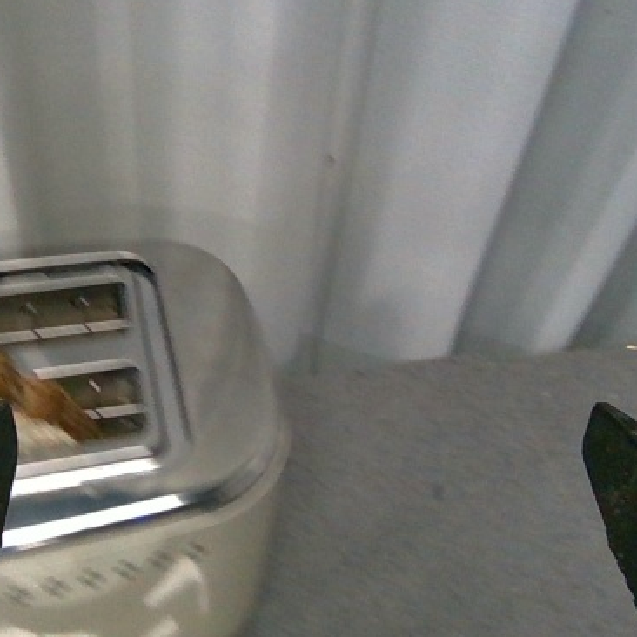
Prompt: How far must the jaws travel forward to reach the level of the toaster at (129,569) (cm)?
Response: 9.4

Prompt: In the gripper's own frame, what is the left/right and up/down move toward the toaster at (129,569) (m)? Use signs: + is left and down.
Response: 0.046, 0.162

